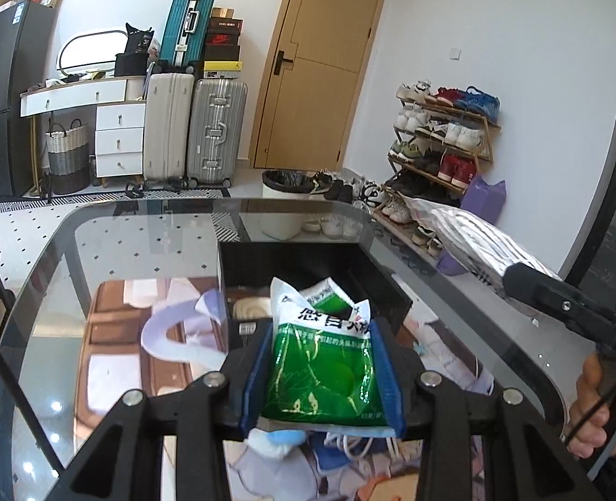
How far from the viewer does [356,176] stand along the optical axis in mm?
2228

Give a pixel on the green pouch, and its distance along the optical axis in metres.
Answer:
(320, 369), 0.105 metres

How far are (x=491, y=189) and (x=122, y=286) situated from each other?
4.516 feet

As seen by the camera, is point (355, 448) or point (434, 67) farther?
point (434, 67)

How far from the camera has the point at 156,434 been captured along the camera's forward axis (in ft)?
0.205

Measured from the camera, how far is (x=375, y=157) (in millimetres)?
2068

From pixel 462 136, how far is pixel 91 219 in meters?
1.460

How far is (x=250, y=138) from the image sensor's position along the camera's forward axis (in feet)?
6.674

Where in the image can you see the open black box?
(306,264)

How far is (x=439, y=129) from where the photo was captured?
1285mm

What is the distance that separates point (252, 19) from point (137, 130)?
113.2cm

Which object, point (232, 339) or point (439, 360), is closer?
point (232, 339)

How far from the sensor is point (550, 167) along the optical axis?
0.939m

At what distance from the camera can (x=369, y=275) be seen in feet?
1.020

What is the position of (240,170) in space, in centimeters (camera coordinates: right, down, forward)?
(-52.6, -61.6, 207.1)

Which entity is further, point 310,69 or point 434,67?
point 310,69

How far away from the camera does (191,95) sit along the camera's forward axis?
1362mm

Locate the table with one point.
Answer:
[141, 242]

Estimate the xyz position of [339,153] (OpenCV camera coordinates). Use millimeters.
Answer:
(272, -864, 2380)

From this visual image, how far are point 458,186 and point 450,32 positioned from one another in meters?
1.125
